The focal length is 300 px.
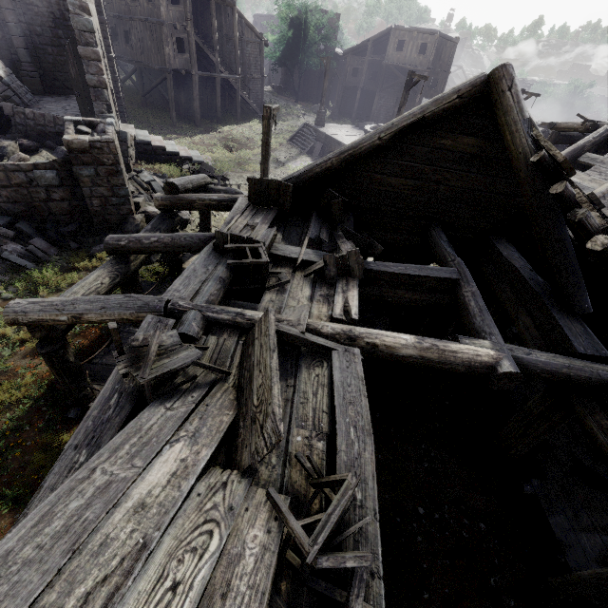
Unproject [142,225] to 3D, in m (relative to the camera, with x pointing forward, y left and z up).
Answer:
(11.17, 5.92, 2.88)

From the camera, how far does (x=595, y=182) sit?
11625 millimetres

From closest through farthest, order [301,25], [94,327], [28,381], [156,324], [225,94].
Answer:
[156,324] → [28,381] → [94,327] → [225,94] → [301,25]

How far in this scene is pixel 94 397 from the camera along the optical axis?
20.7 ft

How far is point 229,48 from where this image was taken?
29000mm

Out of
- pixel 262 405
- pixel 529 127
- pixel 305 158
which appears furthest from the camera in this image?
pixel 305 158

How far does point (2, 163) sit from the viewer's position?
348 inches

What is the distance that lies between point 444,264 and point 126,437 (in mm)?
6221

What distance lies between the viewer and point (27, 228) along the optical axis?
9.65 m

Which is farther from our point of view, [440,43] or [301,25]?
[301,25]

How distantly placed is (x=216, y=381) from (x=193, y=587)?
200 centimetres

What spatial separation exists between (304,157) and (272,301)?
883 inches

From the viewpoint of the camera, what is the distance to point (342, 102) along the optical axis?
41844 mm

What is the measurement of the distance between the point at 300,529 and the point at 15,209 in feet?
41.6

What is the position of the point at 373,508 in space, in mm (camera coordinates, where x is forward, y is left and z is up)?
(2635, -605, -1774)

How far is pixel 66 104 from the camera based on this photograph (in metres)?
19.4

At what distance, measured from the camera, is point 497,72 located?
5.57 metres

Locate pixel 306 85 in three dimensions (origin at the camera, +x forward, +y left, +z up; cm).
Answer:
(4841, -38, 3487)

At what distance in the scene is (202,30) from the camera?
26516mm

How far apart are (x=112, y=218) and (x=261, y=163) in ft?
18.7

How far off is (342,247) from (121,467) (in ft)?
16.1

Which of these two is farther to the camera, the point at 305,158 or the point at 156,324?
the point at 305,158

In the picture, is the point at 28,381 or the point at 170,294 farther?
the point at 28,381
